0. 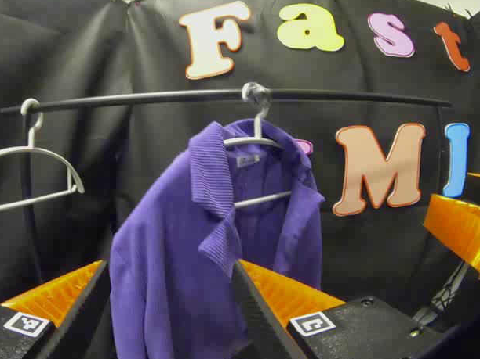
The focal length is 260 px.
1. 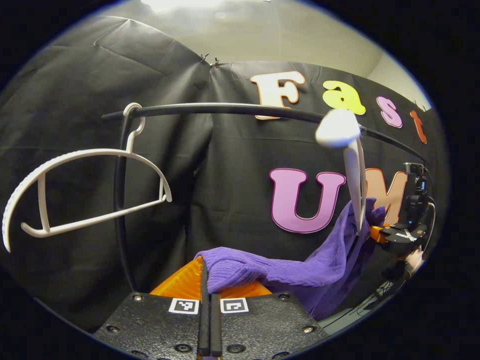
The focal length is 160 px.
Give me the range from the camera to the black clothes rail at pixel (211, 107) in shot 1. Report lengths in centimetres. 19.3
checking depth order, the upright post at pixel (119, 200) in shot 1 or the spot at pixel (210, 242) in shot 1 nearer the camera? upright post at pixel (119, 200) in shot 1
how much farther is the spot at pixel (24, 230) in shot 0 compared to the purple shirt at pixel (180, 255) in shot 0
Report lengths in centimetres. 18.3
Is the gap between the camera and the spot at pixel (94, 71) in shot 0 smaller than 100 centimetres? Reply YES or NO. YES.
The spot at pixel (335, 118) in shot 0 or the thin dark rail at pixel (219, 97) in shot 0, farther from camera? spot at pixel (335, 118) in shot 0
